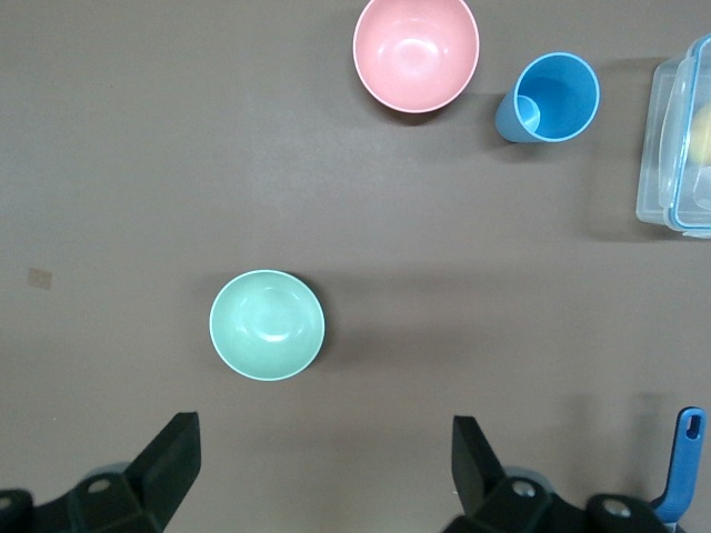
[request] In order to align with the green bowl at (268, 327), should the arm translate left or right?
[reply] left
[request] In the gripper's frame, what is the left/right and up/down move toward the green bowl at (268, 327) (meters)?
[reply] left 0.102 m / down 0.062 m
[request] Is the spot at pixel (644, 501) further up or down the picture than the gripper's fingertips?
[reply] down
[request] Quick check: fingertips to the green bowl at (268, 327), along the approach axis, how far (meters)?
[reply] 0.390 m
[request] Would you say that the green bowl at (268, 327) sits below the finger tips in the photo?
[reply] no
